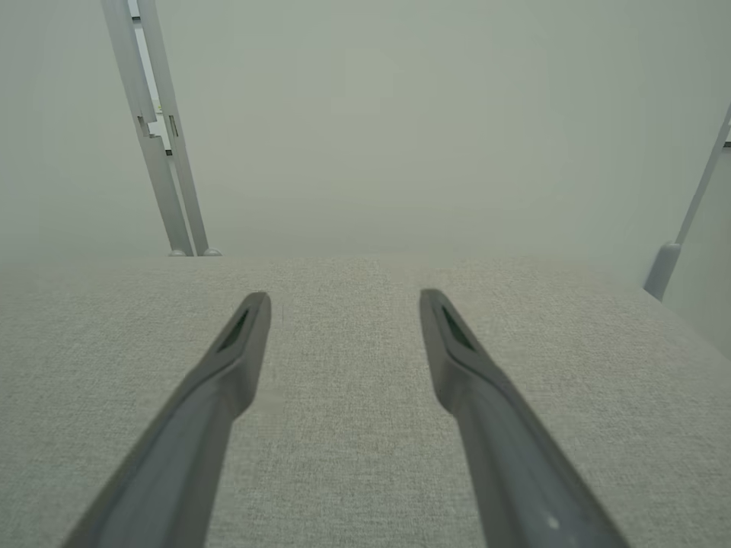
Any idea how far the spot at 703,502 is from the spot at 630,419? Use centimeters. 5.5 centimeters
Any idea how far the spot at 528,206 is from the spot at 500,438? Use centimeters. 74.7 centimeters
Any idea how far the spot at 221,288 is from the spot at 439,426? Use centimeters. 24.8 centimeters
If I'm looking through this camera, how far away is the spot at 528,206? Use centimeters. 74.4 centimeters
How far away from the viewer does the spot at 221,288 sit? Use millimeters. 374 millimeters
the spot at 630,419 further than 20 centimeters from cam yes
